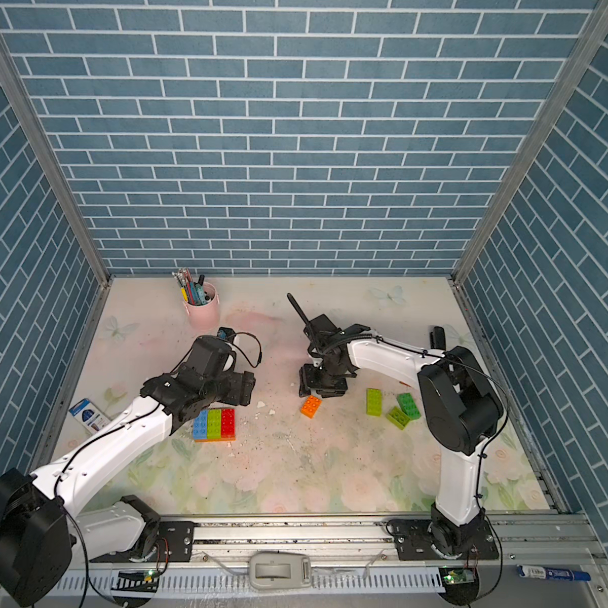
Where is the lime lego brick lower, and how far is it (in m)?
(374, 396), 0.951 m
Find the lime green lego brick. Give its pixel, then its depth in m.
(214, 417), 0.885 m
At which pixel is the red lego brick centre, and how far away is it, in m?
(229, 425), 0.875 m
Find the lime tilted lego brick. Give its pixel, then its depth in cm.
(396, 416), 91.0 cm
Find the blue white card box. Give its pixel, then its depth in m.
(92, 419), 0.906 m
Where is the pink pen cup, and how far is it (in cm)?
(204, 317), 106.4 cm
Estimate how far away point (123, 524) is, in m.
0.592
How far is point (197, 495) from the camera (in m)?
0.814
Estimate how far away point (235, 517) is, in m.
0.784
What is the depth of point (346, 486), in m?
0.830
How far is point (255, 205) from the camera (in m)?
1.060
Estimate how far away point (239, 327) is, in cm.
111.2
